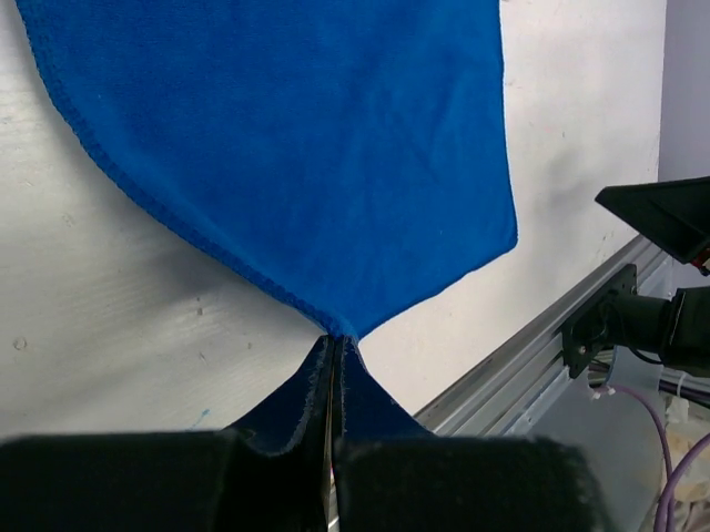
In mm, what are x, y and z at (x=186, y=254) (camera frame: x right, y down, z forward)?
(-76, -7, 187)

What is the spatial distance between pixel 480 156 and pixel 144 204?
239mm

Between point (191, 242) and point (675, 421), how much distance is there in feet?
3.255

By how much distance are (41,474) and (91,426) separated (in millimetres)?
169

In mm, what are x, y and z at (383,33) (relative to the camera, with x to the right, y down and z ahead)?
(12, -133, 241)

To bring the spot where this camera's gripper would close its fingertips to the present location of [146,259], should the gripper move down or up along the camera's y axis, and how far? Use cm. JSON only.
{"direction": "up", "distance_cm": 2.8}

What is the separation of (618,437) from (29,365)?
2.420 ft

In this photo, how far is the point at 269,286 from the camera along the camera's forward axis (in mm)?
209

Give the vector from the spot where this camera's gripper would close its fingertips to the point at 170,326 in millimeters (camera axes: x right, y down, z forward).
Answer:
(-75, 0, 38)

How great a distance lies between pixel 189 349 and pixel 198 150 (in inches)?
3.46

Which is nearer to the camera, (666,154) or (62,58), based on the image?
(62,58)

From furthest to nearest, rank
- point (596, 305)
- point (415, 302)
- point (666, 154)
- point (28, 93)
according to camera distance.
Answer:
point (666, 154)
point (596, 305)
point (415, 302)
point (28, 93)

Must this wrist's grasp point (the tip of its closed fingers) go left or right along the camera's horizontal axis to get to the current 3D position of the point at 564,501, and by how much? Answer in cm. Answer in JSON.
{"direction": "right", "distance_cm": 2.3}

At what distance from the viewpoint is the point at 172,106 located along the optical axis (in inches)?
6.88

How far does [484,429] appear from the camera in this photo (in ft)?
1.222

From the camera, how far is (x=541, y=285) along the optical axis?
419mm

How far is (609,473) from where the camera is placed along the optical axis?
639mm

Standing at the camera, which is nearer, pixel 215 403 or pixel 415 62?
pixel 215 403

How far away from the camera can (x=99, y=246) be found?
16.4 centimetres

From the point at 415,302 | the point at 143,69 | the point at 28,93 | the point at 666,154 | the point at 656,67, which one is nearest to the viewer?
the point at 28,93

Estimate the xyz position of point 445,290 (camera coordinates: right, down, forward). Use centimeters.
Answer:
(6.1, 1.5, 31.5)

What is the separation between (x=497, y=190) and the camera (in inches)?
13.51

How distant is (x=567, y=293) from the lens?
1.514 ft

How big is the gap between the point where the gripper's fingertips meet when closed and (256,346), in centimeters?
8.2

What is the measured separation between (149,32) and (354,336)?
0.176 m

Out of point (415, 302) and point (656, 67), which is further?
point (656, 67)

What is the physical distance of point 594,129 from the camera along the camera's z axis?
17.94 inches
